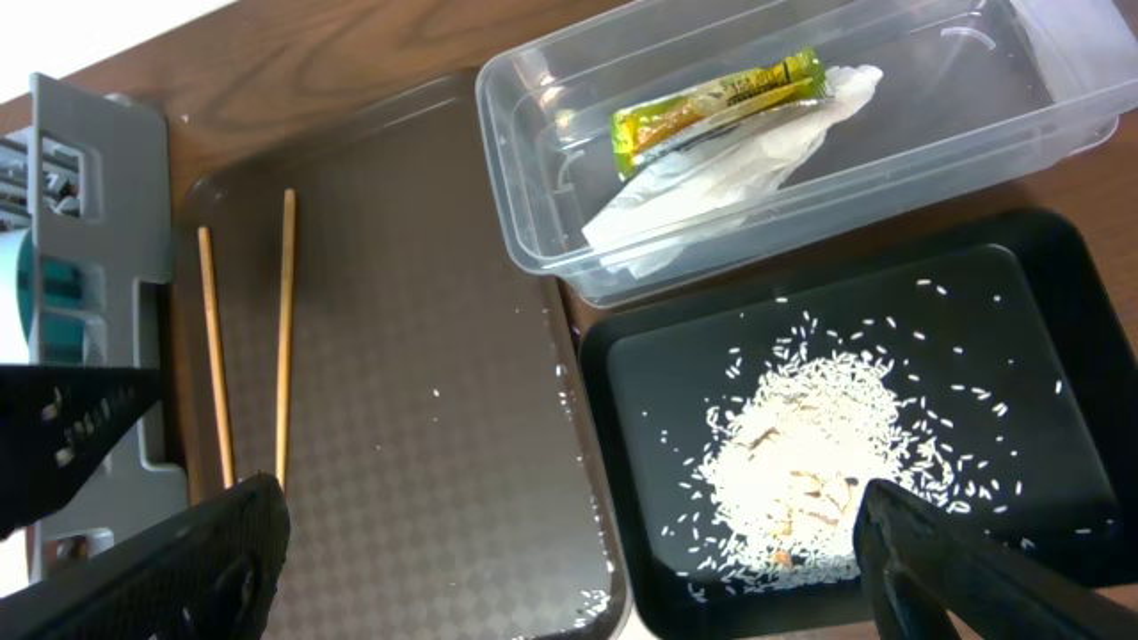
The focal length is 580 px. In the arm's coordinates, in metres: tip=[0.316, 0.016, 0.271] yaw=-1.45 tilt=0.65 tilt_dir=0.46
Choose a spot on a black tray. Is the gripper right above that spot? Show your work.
Black tray: pixel (1041, 336)
Spot straight below the gripper: (675, 453)
Error right in the image ≈ 0.205 m
Error up in the image ≈ 0.067 m
Image right, in the arm's axes = (cos(yaw), sin(yaw)) = (cos(-1.45), sin(-1.45)) = (0.121, -0.993)
Image up, in the arm's axes = (-sin(yaw), cos(yaw)) = (0.993, 0.121)
Move = error right × image right + error up × image up = 0.205 × (0.121, -0.993) + 0.067 × (0.993, 0.121) = (0.091, -0.195) m
Goal = tip + move = (0.316, 0.016) + (0.091, -0.195) = (0.407, -0.179) m
Length of the move = √(0.091² + (-0.195)²) = 0.215 m
Lined up (within 0.02 m)? 0.215 ≥ 0.02, so no
